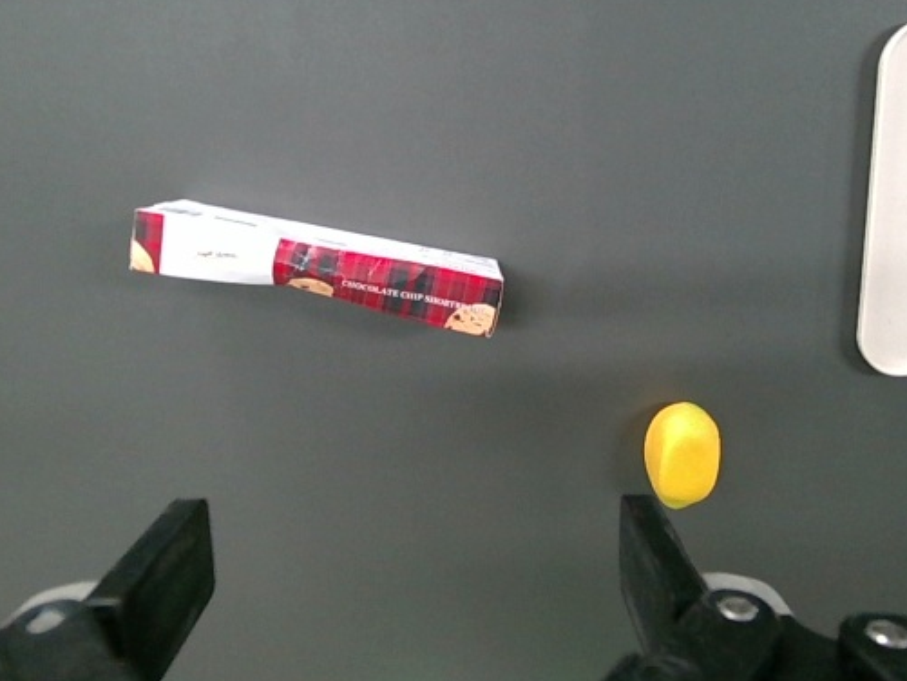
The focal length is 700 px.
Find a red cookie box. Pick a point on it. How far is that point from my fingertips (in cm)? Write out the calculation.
Where the fingertips would meet: pixel (409, 499), depth ≈ 16.3 cm
Red cookie box: pixel (317, 270), depth ≈ 43.8 cm
Forward = object depth − fingertip depth = 43.8 − 16.3 = 27.5 cm
Right of the fingertips ≈ -7.8 cm
Down from the fingertips ≈ -5.4 cm
Total distance = √(forward² + right² + down²) = √(27.5² + (-7.8)² + (-5.4)²) = 29.1 cm
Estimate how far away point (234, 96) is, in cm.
50.2
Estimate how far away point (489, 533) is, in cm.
57.3
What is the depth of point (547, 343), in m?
0.542
